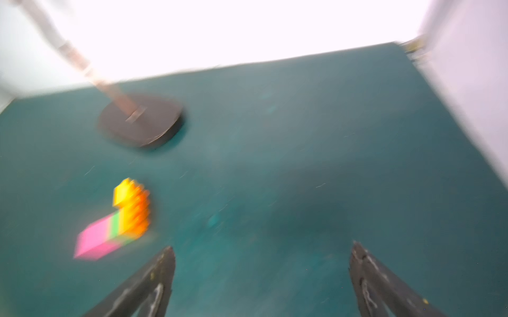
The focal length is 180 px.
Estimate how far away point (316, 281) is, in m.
0.209
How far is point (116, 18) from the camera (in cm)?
41.8
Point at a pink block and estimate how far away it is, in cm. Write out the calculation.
Position in the image: (94, 246)
Edges: (87, 226), (102, 256)
Apparent span = √((102 − 87)² + (256 − 226)²) = 34 px
Actual span ≈ 5.2 cm
Depth = focal length × actual span ÷ apparent span = 180 × 5.2 ÷ 34 = 27.5 cm
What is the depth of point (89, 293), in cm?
24.0
